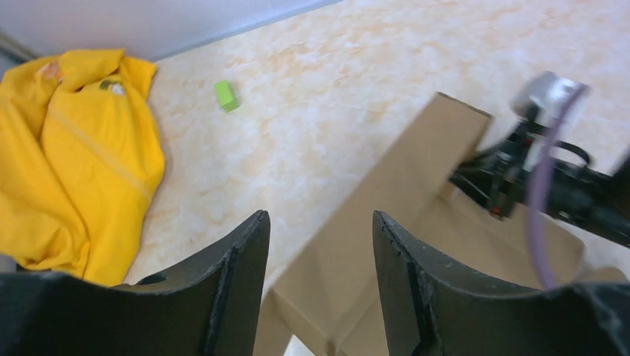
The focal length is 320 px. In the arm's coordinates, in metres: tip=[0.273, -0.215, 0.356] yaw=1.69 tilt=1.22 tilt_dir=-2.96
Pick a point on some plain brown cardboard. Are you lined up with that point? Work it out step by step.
Plain brown cardboard: pixel (325, 289)
Spot straight below the gripper: (345, 250)
Gap right in the image: about -0.016 m
Gap up in the image: about -0.030 m
Image right, in the arm's axes = (cos(yaw), sin(yaw)) = (cos(1.69), sin(1.69)) = (-0.119, 0.993)
Image up, in the arm's axes = (-sin(yaw), cos(yaw)) = (-0.993, -0.119)
Move = gap right * image right + gap up * image up = -0.016 * (-0.119, 0.993) + (-0.030) * (-0.993, -0.119) = (0.032, -0.012) m
Target = tip + move = (0.273, -0.215) + (0.032, -0.012) = (0.305, -0.227) m
Distance to move = sqrt(0.032^2 + (-0.012)^2) = 0.034 m
Lined up (within 0.02 m)? 0.034 >= 0.02, so no
